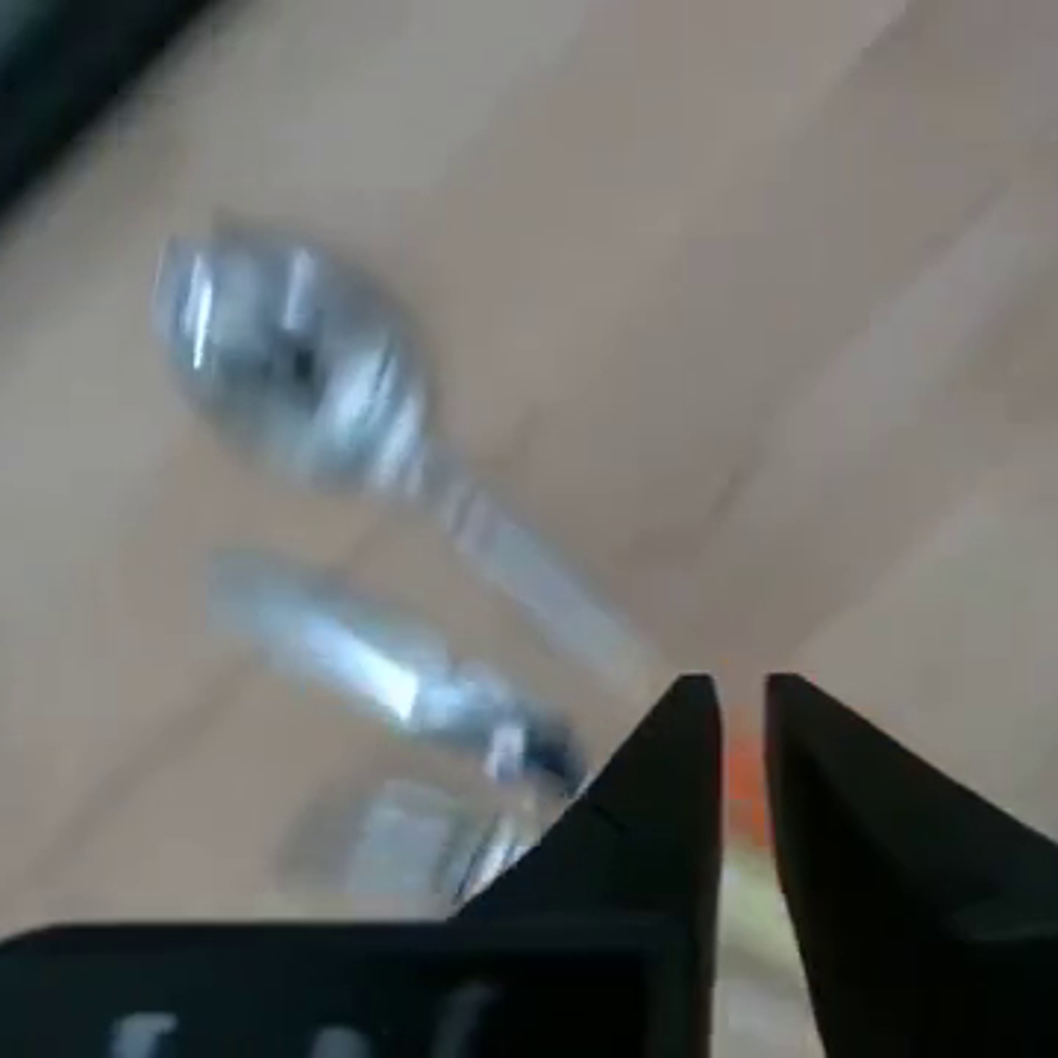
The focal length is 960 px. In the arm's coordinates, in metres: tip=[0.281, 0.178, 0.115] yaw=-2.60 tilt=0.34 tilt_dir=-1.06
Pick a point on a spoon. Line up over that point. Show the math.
Spoon: at (298, 351)
Where the gripper would land: (684, 615)
Offset right in the picture ≈ -0.091 m
Offset up in the picture ≈ 0.064 m
Picture right, in the arm's axes = (cos(yaw), sin(yaw)) = (cos(-2.60), sin(-2.60)) = (-0.857, -0.516)
Picture up, in the arm's axes = (-sin(yaw), cos(yaw)) = (0.516, -0.857)
Move = offset right × picture right + offset up × picture up = -0.091 × (-0.857, -0.516) + 0.064 × (0.516, -0.857) = (0.111, -0.008) m
Goal = tip + move = (0.281, 0.178) + (0.111, -0.008) = (0.392, 0.170) m
Length of the move = √(0.111² + (-0.008)²) = 0.111 m
Already lined up (within 0.02 m)? 0.111 ≥ 0.02, so no
